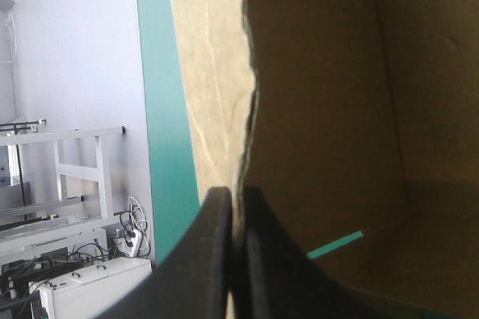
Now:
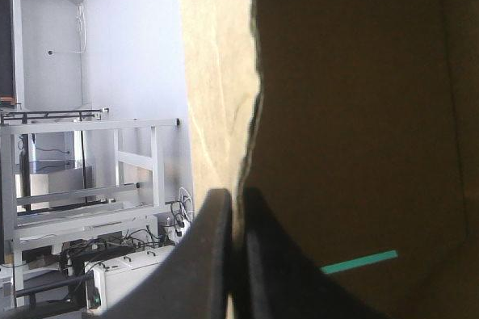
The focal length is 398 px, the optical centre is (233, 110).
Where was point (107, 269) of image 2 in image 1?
[54, 287]
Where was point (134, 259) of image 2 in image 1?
[83, 274]
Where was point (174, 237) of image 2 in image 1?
[125, 247]
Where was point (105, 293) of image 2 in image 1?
[54, 313]
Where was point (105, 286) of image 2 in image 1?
[53, 305]
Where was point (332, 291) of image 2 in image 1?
on the gripper
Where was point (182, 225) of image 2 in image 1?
[132, 235]
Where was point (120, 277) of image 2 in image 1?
[70, 294]
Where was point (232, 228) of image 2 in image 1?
on the gripper
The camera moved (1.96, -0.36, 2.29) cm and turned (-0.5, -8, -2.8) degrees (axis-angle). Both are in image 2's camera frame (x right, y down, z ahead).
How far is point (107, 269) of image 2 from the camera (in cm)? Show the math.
Match in image 1: (54, 287)
Lens distortion: small
With the camera's turn undone = (54, 287) rotated by (0.5, 8, 2.8) degrees = (110, 267)
Parallax in x = 110 − 107 = 3 px, too small to triangulate
Depth by eye ≈ 271.5 cm
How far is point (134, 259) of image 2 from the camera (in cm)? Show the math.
Match in image 1: (83, 274)
Lens distortion: small
With the camera's turn undone = (83, 274) rotated by (0.5, 8, 2.8) degrees = (137, 257)
Parallax in x = 137 − 134 = 3 px, too small to triangulate
Depth by eye ≈ 288.1 cm
